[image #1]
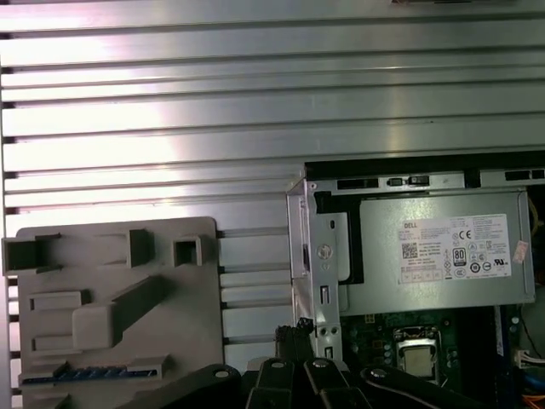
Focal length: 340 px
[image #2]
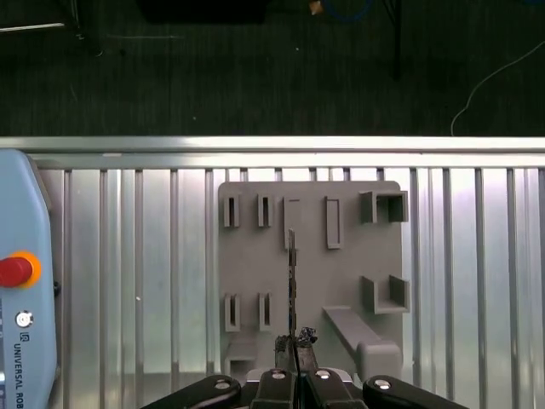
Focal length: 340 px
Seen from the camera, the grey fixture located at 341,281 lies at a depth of 37.9 cm.
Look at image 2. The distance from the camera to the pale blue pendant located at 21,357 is 33.3 cm.
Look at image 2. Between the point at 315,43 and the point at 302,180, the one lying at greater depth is the point at 315,43.
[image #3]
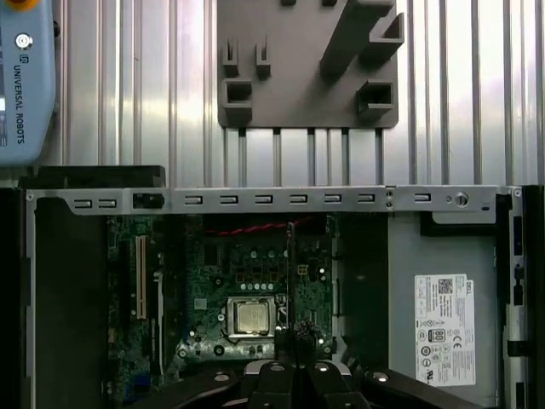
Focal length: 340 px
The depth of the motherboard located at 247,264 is 36.9 cm.
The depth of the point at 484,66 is 39.7 cm.
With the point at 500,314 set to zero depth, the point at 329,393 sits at -13.2 cm.
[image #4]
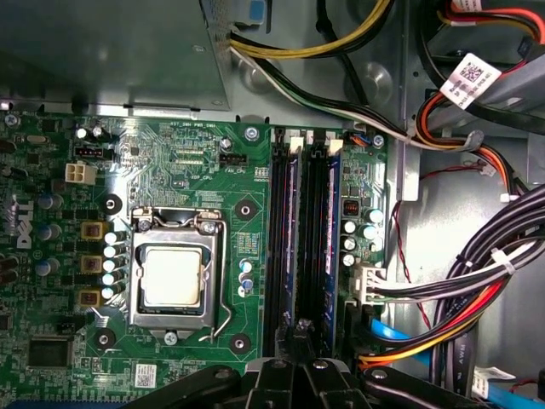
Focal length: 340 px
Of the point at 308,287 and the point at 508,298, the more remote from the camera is the point at 508,298.
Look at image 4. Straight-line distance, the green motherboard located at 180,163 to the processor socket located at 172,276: 6.3 cm.
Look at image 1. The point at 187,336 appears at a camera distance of 36.8 cm.
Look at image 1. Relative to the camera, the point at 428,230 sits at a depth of 22.6 cm.
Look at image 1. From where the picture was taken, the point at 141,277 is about 36.8 cm away.
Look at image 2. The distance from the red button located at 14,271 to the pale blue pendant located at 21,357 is 9.1 cm.
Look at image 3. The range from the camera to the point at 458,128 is 39.4 cm.
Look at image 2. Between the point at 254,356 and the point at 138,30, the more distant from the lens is the point at 138,30.
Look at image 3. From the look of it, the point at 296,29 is 38.1 cm from the camera.
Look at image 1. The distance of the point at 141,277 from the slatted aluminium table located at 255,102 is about 23.2 cm.
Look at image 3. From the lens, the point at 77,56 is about 37.7 cm away.
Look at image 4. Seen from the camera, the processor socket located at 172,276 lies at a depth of 18.3 cm.
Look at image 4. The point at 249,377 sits 10.4 cm from the camera.
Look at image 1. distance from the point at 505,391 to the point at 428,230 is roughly 25.2 cm
